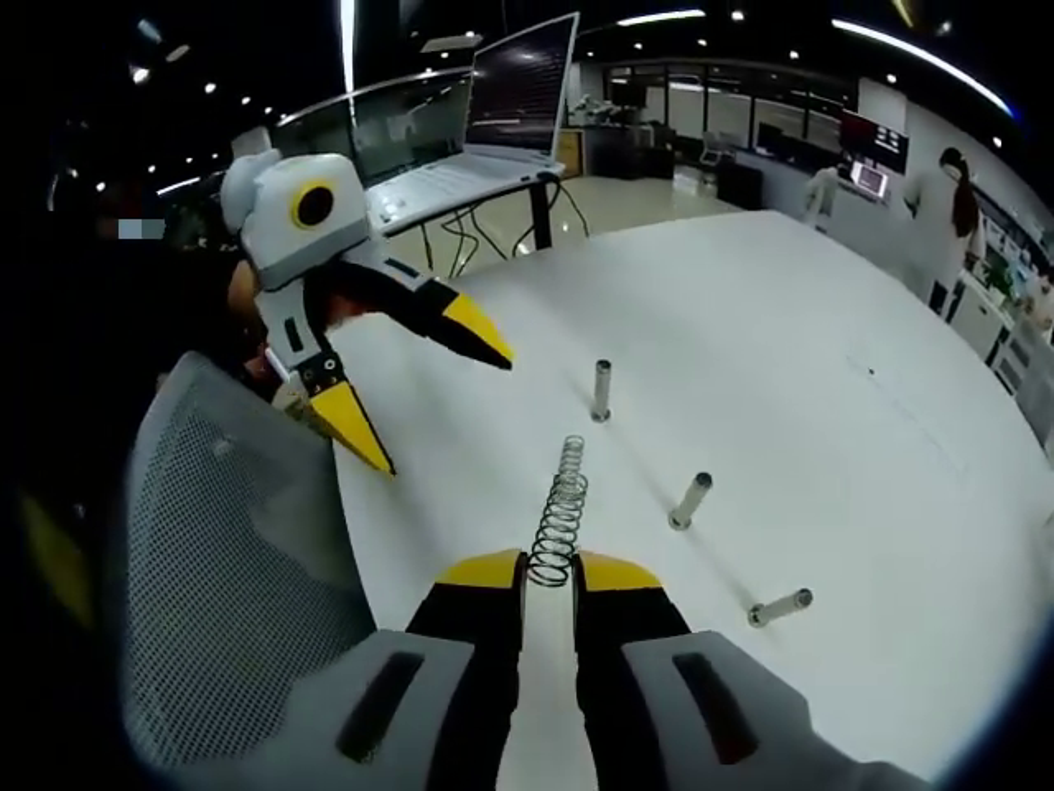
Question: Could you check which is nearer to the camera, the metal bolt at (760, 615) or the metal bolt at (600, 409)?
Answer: the metal bolt at (760, 615)

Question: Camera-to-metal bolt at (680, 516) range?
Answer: 0.212 metres

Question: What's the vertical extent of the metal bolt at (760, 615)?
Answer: 0.057 metres

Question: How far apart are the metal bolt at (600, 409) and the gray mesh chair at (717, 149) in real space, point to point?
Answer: 5.619 metres

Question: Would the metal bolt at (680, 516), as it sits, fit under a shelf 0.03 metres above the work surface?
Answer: no

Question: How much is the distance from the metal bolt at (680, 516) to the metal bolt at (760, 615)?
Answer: 0.092 metres

